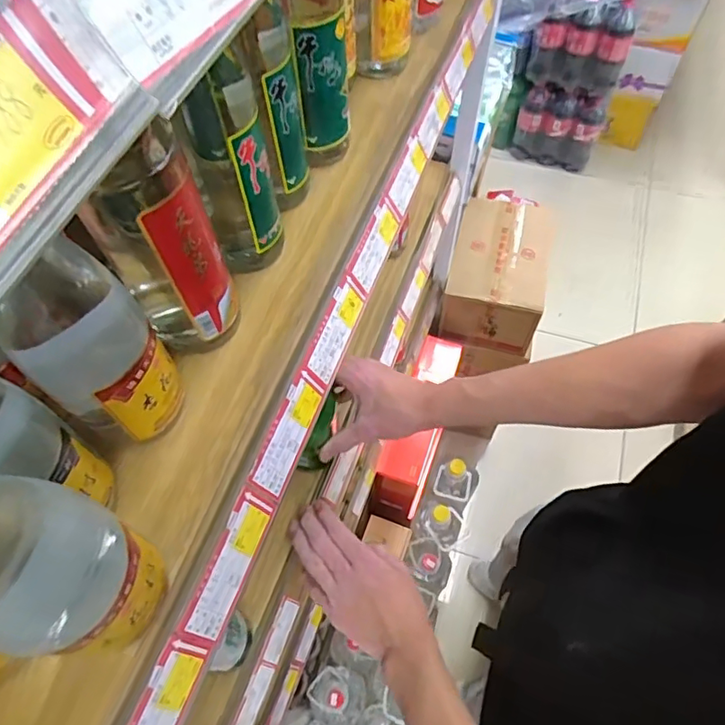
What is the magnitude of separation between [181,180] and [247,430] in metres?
0.17

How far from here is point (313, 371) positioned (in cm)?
43.0

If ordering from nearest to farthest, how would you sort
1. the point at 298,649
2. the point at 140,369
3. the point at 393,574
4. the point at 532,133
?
the point at 140,369, the point at 393,574, the point at 298,649, the point at 532,133

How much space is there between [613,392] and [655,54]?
2.15 metres

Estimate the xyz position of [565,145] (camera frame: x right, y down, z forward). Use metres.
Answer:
(0.802, -0.858, 2.177)

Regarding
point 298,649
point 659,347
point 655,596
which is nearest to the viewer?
point 655,596

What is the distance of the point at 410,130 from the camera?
0.55 metres

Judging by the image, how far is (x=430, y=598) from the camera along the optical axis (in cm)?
134.7

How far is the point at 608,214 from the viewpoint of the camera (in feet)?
6.91

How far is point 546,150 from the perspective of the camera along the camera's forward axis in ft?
7.29

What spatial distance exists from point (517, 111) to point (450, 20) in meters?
1.68

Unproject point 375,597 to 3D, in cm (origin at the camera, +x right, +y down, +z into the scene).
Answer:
(1.3, 24.1, 56.4)

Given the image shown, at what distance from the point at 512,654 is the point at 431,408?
0.26 metres

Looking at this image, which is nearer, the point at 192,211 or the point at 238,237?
the point at 192,211

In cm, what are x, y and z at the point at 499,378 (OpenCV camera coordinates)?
(13.4, 1.5, 53.8)

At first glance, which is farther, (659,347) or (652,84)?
(652,84)

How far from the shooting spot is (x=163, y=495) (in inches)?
14.62

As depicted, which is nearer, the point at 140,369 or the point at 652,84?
the point at 140,369

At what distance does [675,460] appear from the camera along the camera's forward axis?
0.45 m

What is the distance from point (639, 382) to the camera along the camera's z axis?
0.47 meters

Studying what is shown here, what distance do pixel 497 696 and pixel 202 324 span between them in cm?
47.6

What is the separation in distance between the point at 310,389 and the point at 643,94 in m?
2.35

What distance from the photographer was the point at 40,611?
9.18 inches
